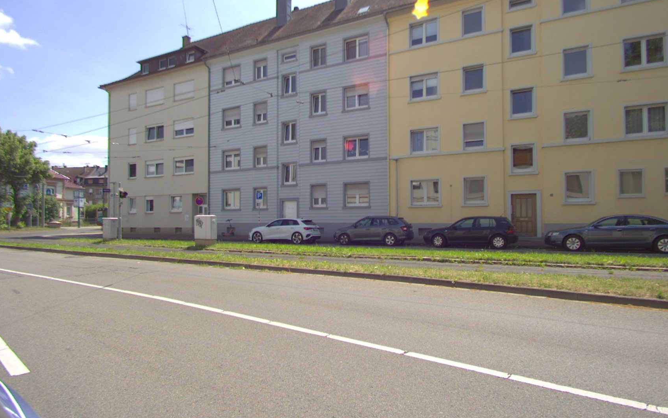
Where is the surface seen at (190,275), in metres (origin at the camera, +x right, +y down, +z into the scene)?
(-3.71, 1.67, 10.06)

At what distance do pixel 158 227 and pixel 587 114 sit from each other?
3091 centimetres

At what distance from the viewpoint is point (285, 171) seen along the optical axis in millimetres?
27670

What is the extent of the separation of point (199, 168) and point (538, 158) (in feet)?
77.3

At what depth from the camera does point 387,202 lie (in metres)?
23.7

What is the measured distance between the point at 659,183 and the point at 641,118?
517 cm

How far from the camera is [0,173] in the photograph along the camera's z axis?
41.3m

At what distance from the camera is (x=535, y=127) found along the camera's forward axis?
20.5m

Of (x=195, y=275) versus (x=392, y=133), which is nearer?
(x=195, y=275)

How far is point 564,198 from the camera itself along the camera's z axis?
1972cm

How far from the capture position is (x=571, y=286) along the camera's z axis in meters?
7.36

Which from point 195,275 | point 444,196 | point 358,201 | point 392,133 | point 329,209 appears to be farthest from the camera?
point 358,201

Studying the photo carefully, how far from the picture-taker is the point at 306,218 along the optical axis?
2623 cm

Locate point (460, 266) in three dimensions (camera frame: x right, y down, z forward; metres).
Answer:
(3.90, 1.73, 12.15)

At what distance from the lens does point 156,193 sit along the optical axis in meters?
32.9

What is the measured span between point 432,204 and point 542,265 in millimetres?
11956

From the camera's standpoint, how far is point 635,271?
10242 millimetres

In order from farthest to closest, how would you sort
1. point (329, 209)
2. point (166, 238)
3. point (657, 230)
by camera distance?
point (166, 238)
point (329, 209)
point (657, 230)

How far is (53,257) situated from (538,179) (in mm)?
22799

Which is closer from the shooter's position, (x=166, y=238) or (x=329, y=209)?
(x=329, y=209)

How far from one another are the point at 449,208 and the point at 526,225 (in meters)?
3.93

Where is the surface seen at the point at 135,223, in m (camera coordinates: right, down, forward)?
(-17.44, 1.21, 34.00)
